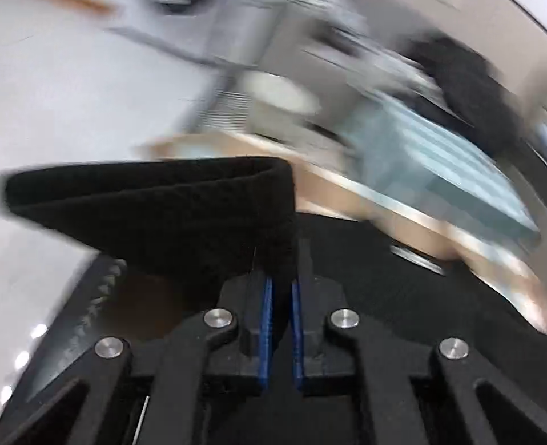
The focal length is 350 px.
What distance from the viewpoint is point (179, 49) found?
1.60 metres

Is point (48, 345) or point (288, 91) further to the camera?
point (288, 91)

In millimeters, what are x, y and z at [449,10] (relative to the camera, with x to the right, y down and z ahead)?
(1227, -1406, 1895)

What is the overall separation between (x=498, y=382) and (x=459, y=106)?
5.563 feet

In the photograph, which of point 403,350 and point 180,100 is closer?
point 403,350

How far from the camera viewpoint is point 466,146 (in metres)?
1.33

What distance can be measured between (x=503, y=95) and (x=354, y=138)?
93.7 cm

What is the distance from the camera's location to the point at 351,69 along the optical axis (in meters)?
1.37

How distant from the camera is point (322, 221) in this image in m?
0.40

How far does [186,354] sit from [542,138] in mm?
3036

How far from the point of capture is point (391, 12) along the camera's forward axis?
1906mm

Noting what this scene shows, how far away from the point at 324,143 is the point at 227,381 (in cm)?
144.2

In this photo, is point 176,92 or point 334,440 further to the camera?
point 176,92

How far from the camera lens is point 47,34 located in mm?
1307

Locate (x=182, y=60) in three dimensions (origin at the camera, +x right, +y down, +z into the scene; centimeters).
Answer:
(-47.7, -82.3, 165.6)

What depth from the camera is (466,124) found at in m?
1.43

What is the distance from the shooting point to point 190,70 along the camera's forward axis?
161.9 centimetres

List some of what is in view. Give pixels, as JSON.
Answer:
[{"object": "black sweater", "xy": [177, 211]}]
